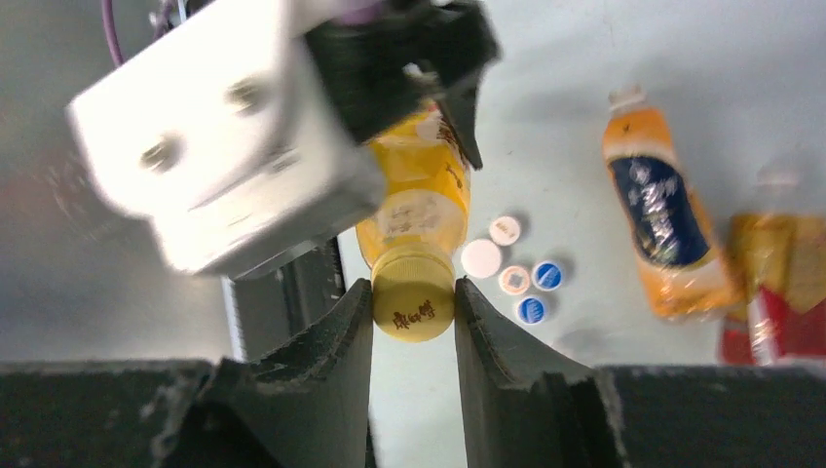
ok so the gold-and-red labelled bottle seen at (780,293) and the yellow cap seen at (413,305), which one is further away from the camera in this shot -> gold-and-red labelled bottle
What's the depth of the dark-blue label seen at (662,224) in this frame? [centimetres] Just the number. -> 35.2
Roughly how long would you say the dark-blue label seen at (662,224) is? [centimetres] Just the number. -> 9.8
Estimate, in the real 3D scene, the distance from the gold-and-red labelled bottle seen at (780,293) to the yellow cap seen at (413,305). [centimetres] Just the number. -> 35.4
